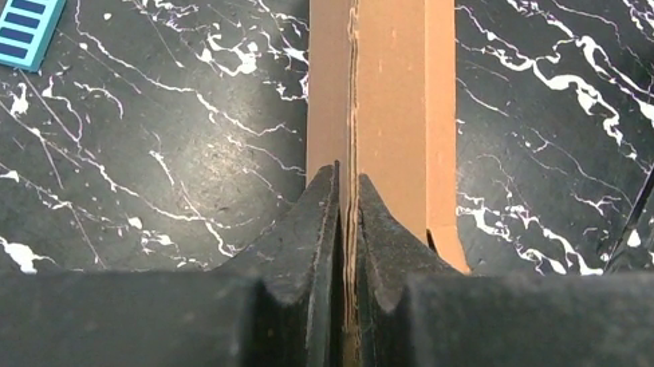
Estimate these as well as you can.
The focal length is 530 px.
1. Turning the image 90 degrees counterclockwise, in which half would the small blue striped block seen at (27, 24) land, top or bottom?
bottom
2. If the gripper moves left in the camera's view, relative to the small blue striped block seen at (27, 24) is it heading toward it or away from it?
toward it
